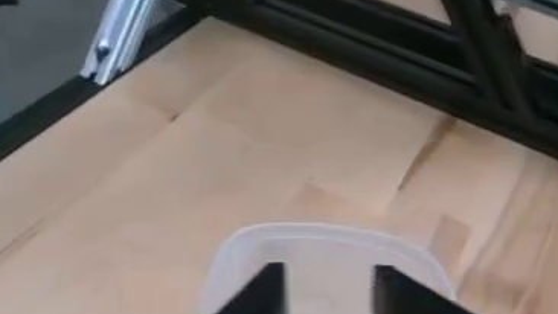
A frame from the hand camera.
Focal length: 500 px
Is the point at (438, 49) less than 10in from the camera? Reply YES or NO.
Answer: NO.
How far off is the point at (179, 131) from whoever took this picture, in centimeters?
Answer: 28.4cm.
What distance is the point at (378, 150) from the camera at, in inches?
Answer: 11.3in.
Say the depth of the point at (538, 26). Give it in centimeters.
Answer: 41.4cm.
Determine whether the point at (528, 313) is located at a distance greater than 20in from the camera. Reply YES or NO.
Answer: NO.
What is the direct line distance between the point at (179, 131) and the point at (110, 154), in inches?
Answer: 1.6in.
